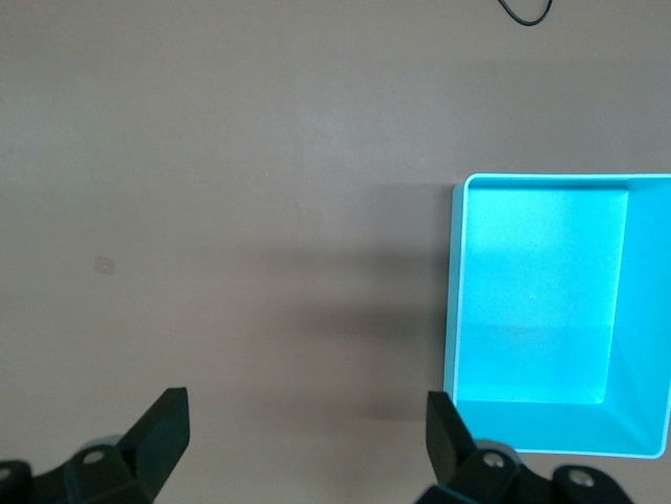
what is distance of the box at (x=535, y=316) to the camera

55.0 cm

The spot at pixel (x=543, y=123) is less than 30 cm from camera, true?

no

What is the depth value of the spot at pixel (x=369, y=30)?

50.2 cm

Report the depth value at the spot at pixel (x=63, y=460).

62.7 cm

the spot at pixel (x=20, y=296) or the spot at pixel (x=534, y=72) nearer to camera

the spot at pixel (x=534, y=72)

